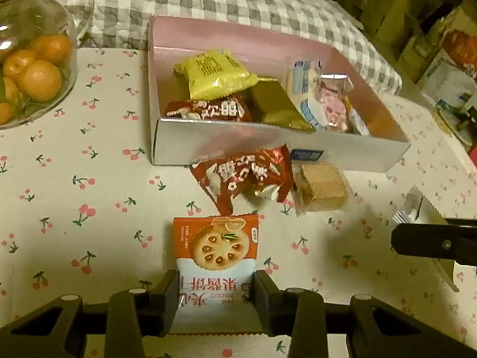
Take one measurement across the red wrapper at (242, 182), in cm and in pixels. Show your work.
Real size ≈ 6.5 cm
Endpoints: (204, 190), (291, 172)
Size in pixels = √((291 - 204)² + (190 - 172)²) = 89 px
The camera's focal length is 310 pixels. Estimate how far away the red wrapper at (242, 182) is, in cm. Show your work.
Distance = focal length × real size / size in pixels = 310 × 6.5 / 89 = 22.6 cm
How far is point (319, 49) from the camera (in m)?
0.369
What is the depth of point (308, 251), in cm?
21.9
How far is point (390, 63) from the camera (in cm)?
157.5
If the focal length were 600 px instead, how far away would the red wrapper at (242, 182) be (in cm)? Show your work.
Distance = focal length × real size / size in pixels = 600 × 6.5 / 89 = 43.8 cm
